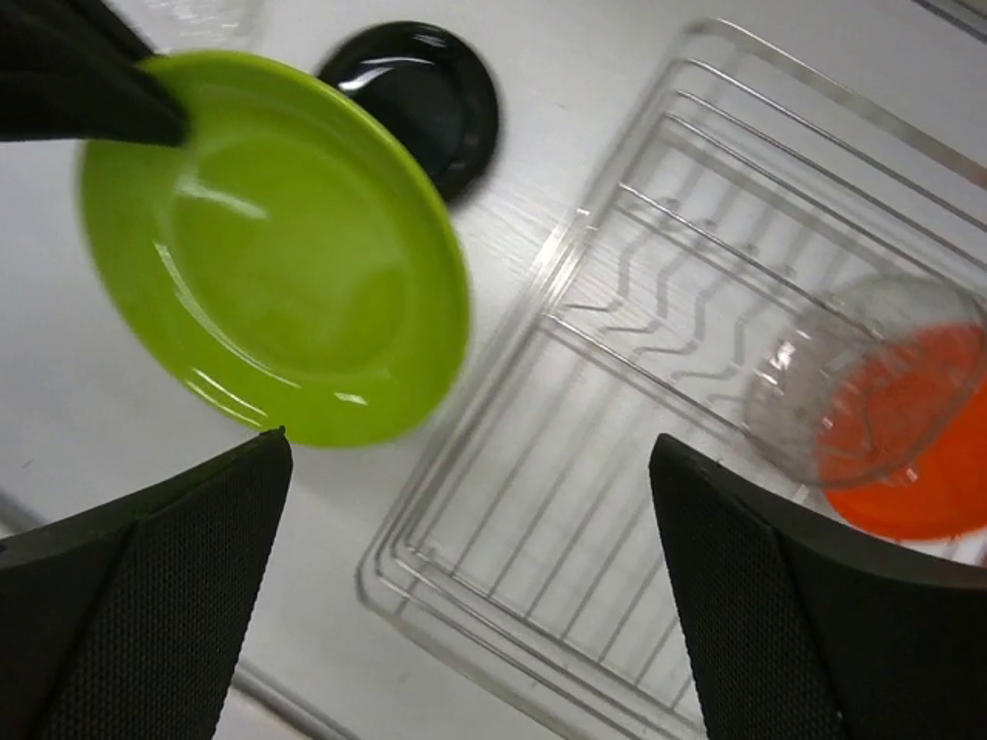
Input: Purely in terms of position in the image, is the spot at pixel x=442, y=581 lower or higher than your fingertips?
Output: lower
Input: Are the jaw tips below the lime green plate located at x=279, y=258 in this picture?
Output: yes
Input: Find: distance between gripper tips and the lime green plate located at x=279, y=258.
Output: ~136 mm
